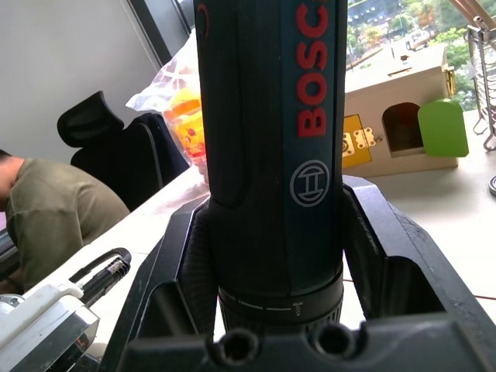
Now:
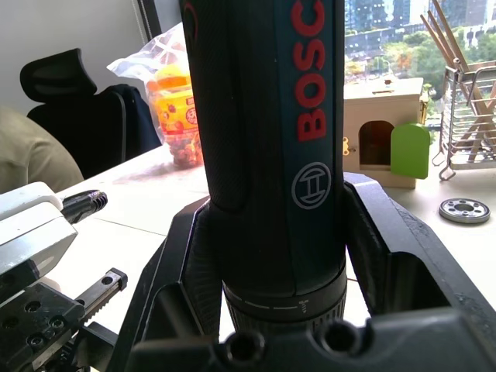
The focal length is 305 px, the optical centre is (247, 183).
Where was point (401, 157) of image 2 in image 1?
[434, 137]
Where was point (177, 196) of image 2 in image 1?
hidden
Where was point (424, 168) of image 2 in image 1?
[463, 145]
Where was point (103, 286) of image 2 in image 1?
hidden
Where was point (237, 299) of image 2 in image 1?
on the gripper
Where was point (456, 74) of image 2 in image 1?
[480, 34]
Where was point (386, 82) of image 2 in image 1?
[402, 58]
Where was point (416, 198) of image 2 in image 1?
[460, 177]
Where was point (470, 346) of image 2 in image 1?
on the gripper
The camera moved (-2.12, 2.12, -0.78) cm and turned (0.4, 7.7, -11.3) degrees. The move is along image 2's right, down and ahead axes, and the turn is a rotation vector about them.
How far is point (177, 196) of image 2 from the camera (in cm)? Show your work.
Same point in image 1: hidden, so can't triangulate
Depth by eye ≈ 52.8 cm
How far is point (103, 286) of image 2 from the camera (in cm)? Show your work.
Same point in image 1: hidden, so can't triangulate
Depth by eye ≈ 16.8 cm
